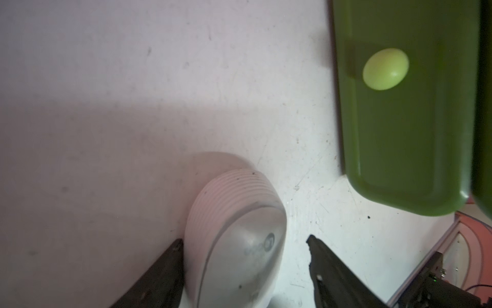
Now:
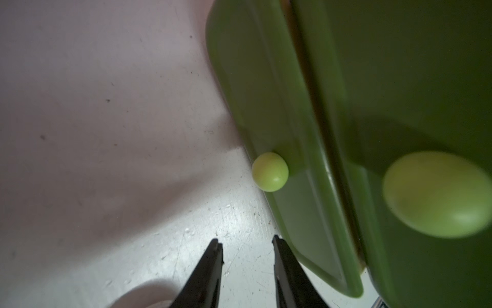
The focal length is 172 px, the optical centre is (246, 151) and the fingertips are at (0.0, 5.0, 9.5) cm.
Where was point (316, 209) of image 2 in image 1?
[435, 106]
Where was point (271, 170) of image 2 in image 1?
[390, 63]
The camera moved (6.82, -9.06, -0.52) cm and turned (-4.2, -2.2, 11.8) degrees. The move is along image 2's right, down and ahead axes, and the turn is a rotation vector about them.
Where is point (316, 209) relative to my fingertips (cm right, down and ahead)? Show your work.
Match in image 1: (435, 106)
Lens distortion: small
With the camera's turn undone = (435, 106) rotated by (4.2, 2.2, -11.8) degrees = (441, 48)
Parallax in y = 48 - 209 = -161 px
Pixels from centre = 48 - 151 = -103 px
Depth = (focal length * move down - pixels from centre * move ahead) / parallax = (172 * (-9.06) - (-103) * (-0.52)) / (-161) = (-1558.32 - 53.56) / (-161) = -1611.88 / (-161) = 10.0 cm
Right of the camera: about 4.1 cm
Down from the camera: about 3.1 cm
Offset = (right, down, depth) - fingertips = (4.1, 3.1, 10.0) - (0.0, 5.0, 9.5) = (4.1, -1.9, 0.5) cm
Between the fingers? maybe
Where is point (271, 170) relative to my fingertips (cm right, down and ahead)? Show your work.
Match in image 1: (390, 63)
Lens distortion: small
With the camera's turn undone = (390, 63) rotated by (4.2, 2.2, -11.8) degrees = (385, 12)
Parallax in y = 12 - 170 = -158 px
Pixels from centre = 12 - 151 = -139 px
Depth = (focal length * move down - pixels from centre * move ahead) / parallax = (172 * (-9.06) - (-139) * (-0.52)) / (-158) = (-1558.32 - 72.28) / (-158) = -1630.6 / (-158) = 10.3 cm
Right of the camera = (x - centre x) * depth / focal length = (271 - 246) * 10.3 / 172 = 1.5 cm
Down from the camera = (y - centre y) * depth / focal length = (170 - 151) * 10.3 / 172 = 1.1 cm
Offset = (right, down, depth) - fingertips = (1.5, 1.1, 10.3) - (0.0, 5.0, 9.5) = (1.5, -3.9, 0.8) cm
Between the fingers? no
